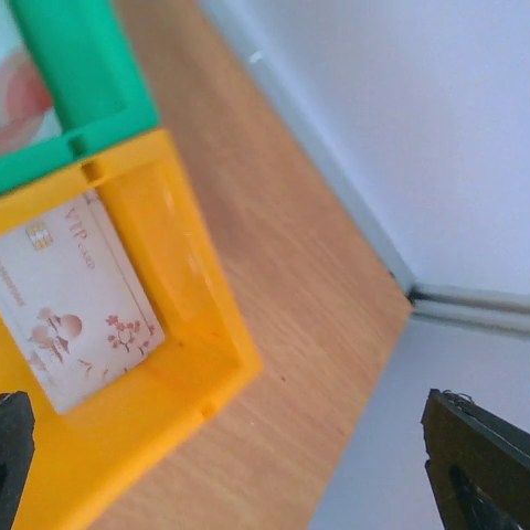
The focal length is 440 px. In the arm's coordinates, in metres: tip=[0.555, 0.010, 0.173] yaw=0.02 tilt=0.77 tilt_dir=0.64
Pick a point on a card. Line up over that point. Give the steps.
Card: pixel (62, 275)
Where the gripper would land: (49, 327)
Error right in the picture ≈ 0.004 m
Error up in the picture ≈ 0.024 m
Picture right, in the arm's axes = (cos(yaw), sin(yaw)) = (cos(0.02), sin(0.02)) = (1.000, 0.020)
Picture up, in the arm's axes = (-sin(yaw), cos(yaw)) = (-0.020, 1.000)
Move = error right * picture right + error up * picture up = 0.004 * (1.000, 0.020) + 0.024 * (-0.020, 1.000) = (0.004, 0.024) m
Target = tip + move = (0.555, 0.010) + (0.004, 0.024) = (0.559, 0.034) m
Distance to move = sqrt(0.004^2 + 0.024^2) = 0.024 m
Lined up already (within 0.02 m)? 0.024 >= 0.02, so no
